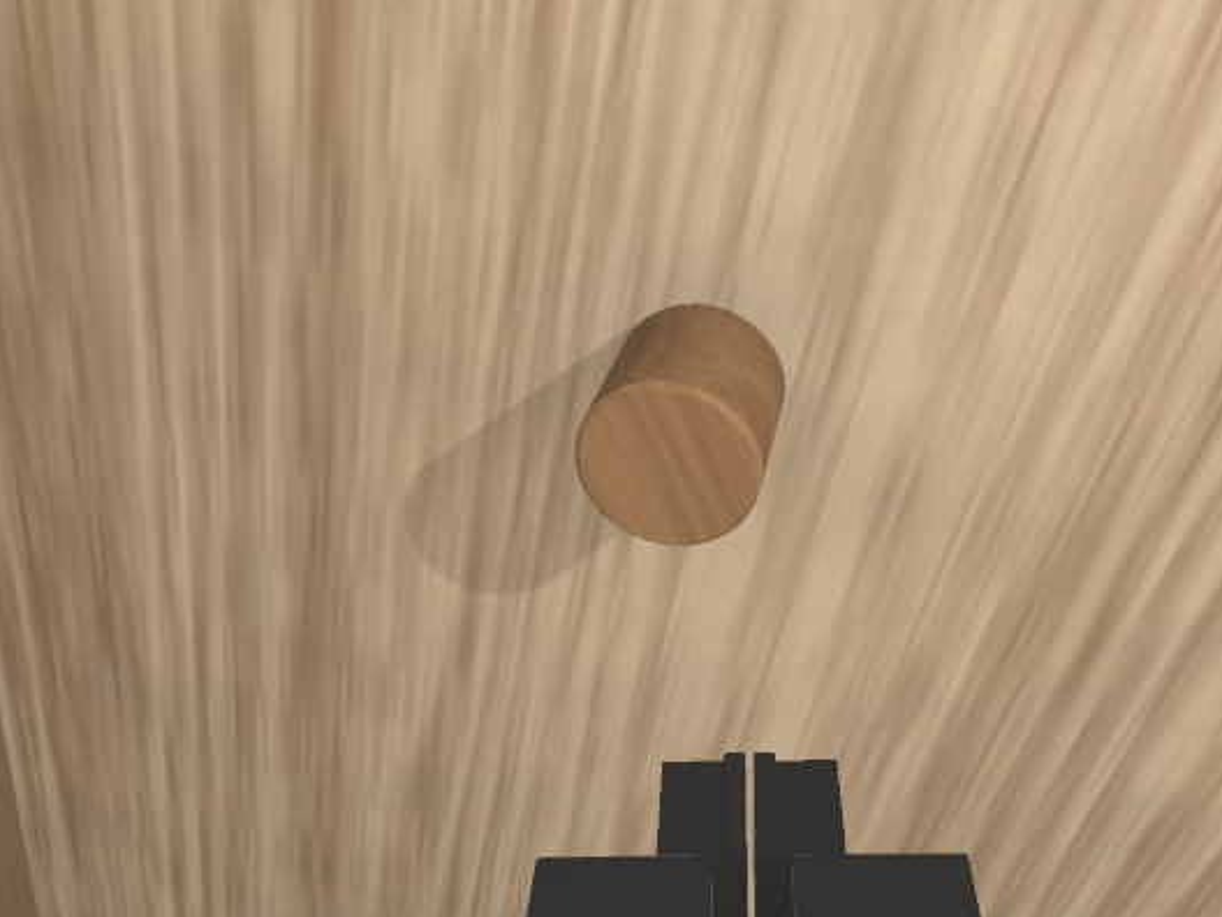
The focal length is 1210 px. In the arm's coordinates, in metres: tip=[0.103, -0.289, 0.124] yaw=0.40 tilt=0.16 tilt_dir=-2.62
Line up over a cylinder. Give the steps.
Cylinder: at (683, 427)
Going straight down, the gripper lands at: (856, 270)
Gap right in the picture ≈ -0.031 m
Gap up in the picture ≈ -0.019 m
Picture right, in the arm's axes = (cos(yaw), sin(yaw)) = (cos(0.40), sin(0.40)) = (0.921, 0.389)
Picture up, in the arm's axes = (-sin(yaw), cos(yaw)) = (-0.389, 0.921)
Move = gap right * picture right + gap up * picture up = -0.031 * (0.921, 0.389) + (-0.019) * (-0.389, 0.921) = (-0.021, -0.030) m
New position = tip + move = (0.103, -0.289) + (-0.021, -0.030) = (0.082, -0.319) m
Length of the move = sqrt((-0.021)^2 + (-0.030)^2) = 0.037 m
Lined up before the move (within 0.02 m)? 0.037 >= 0.02, so no
